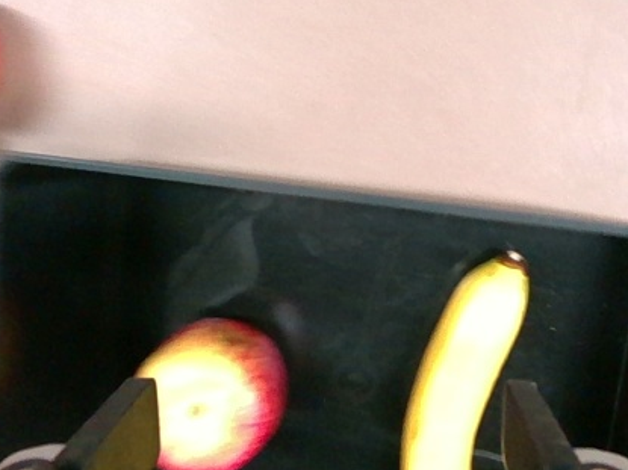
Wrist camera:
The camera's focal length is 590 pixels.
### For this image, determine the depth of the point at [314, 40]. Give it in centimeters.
31.5 centimeters.

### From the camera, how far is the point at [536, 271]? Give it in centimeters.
32.0 centimeters.

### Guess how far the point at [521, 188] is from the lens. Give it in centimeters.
31.3 centimeters.

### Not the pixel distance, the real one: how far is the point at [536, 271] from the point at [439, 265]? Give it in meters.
0.054 meters.

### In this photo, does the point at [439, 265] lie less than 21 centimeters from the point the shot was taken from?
No.

